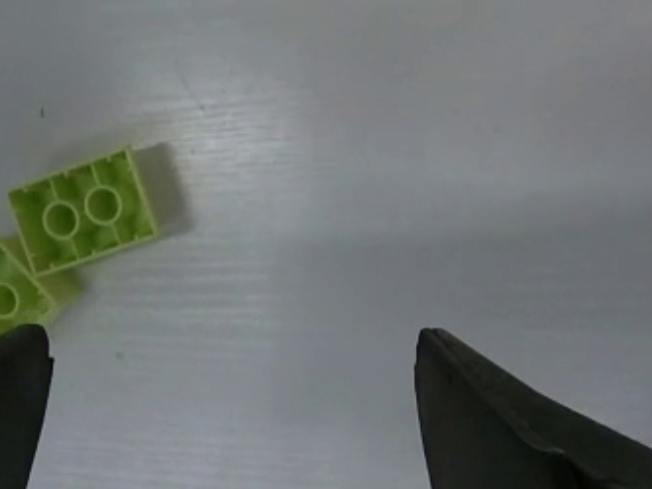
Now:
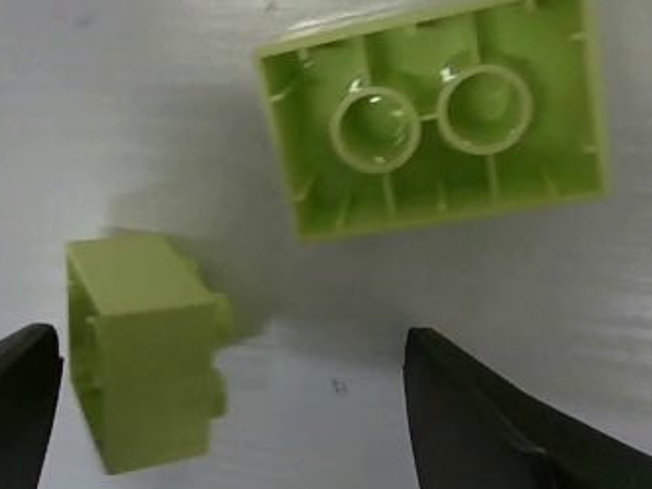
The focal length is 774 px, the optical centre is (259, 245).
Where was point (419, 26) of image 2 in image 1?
[116, 157]
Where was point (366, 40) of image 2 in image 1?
[95, 165]
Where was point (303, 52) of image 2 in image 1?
[68, 172]
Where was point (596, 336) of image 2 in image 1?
[245, 308]
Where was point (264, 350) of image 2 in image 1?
[83, 338]
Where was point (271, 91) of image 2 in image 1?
[56, 191]
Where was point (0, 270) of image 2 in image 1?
out of view
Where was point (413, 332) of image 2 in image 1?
on the gripper
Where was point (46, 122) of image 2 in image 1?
out of view
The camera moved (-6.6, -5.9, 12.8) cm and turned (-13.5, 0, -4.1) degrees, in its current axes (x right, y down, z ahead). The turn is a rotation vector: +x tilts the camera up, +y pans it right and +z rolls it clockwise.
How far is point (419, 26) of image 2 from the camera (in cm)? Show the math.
Same point in image 1: (116, 157)
Lens distortion: small
With the camera's turn undone = (116, 157) rotated by (13.5, 0, 4.1) degrees = (121, -47)
Parallax in x = 121 - 419 = -298 px
Pixels from centre = 121 - 259 = -138 px
Depth = (focal length * move right - pixels from centre * move ahead) / parallax = (774 * (-6.6) - (-138) * 12.8) / (-298) = (-5108.4 - (-1766.4)) / (-298) = -3342 / (-298) = 11.2 cm
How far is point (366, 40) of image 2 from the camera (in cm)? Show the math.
Same point in image 1: (95, 165)
Lens distortion: small
With the camera's turn undone = (95, 165) rotated by (13.5, 0, 4.1) degrees = (99, -40)
Parallax in x = 99 - 366 = -267 px
Pixels from centre = 99 - 259 = -160 px
Depth = (focal length * move right - pixels from centre * move ahead) / parallax = (774 * (-6.6) - (-160) * 12.8) / (-267) = (-5108.4 - (-2048)) / (-267) = -3060.4 / (-267) = 11.5 cm
